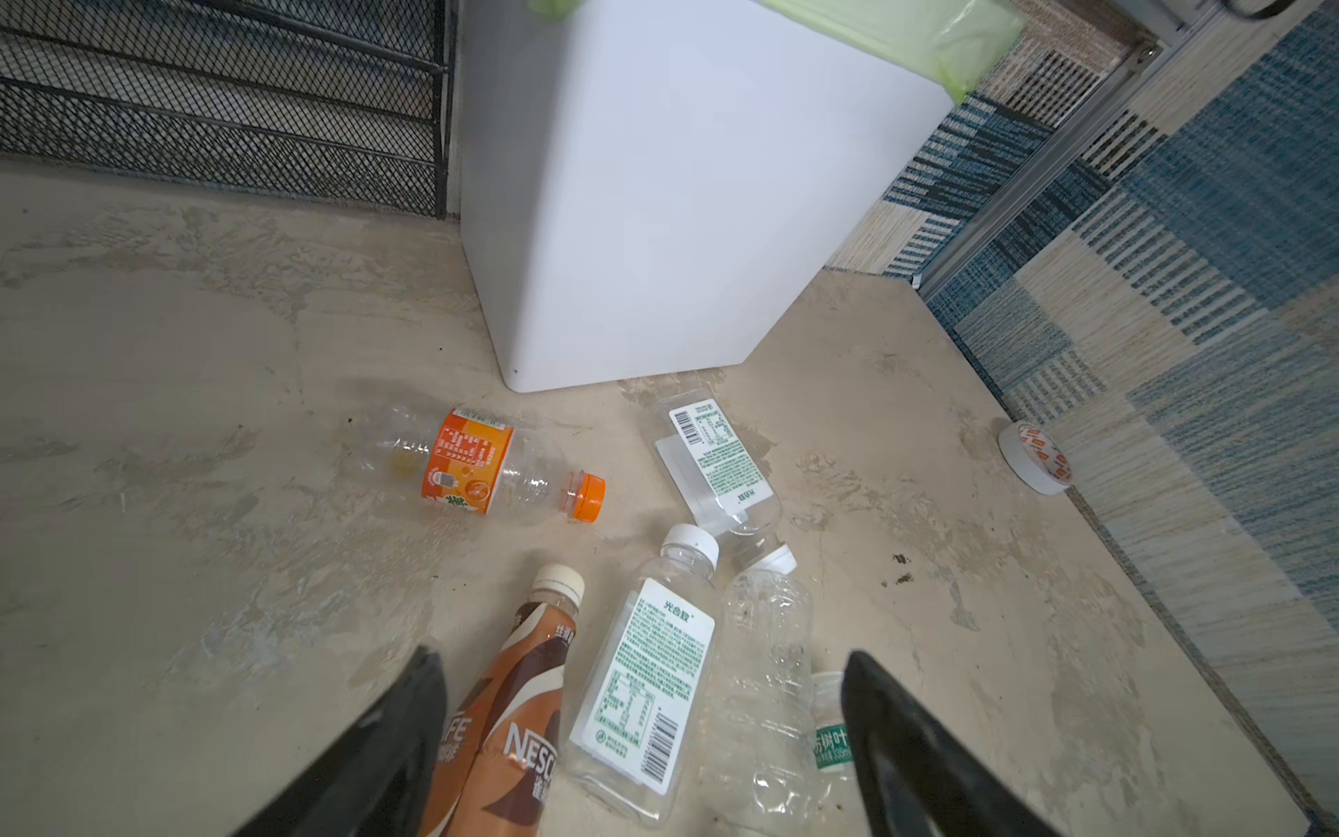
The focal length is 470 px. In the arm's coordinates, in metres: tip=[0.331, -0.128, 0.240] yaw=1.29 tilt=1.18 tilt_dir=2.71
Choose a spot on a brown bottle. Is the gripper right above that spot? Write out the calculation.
Brown bottle: at (517, 716)
Going straight down, the gripper lands at: (515, 757)
Offset right in the picture ≈ -0.001 m
Offset up in the picture ≈ 0.015 m
Picture right, in the arm's axes = (cos(yaw), sin(yaw)) = (cos(1.29), sin(1.29)) = (0.277, 0.961)
Picture up, in the arm's axes = (-sin(yaw), cos(yaw)) = (-0.961, 0.277)
Move = offset right × picture right + offset up × picture up = -0.001 × (0.277, 0.961) + 0.015 × (-0.961, 0.277) = (-0.015, 0.003) m
Target = tip + move = (0.331, -0.128) + (-0.015, 0.003) = (0.316, -0.125) m
Distance to move = √((-0.015)² + 0.003²) = 0.015 m
Lined up (within 0.02 m)? 0.015 < 0.02, so yes
